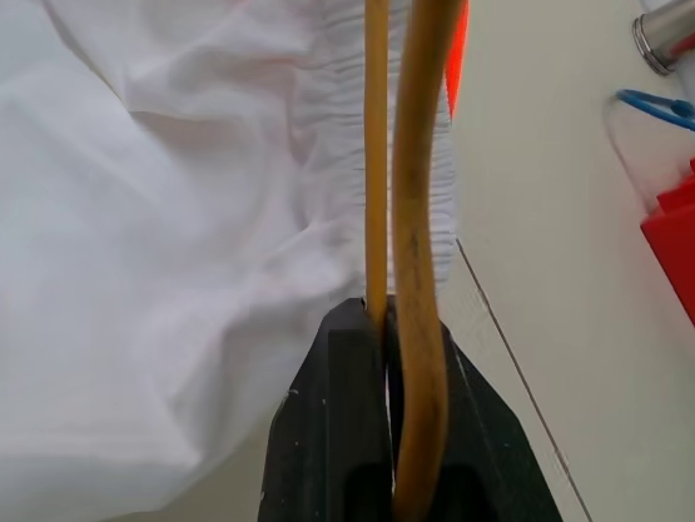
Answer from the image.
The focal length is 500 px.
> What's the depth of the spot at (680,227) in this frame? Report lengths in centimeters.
35.3cm
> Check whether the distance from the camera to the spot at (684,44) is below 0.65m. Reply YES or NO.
YES
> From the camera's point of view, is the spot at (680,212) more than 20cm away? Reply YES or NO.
YES
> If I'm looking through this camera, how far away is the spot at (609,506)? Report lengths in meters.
0.250m
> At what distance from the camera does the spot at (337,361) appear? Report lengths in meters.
0.067m
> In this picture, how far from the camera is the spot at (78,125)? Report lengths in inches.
5.1in
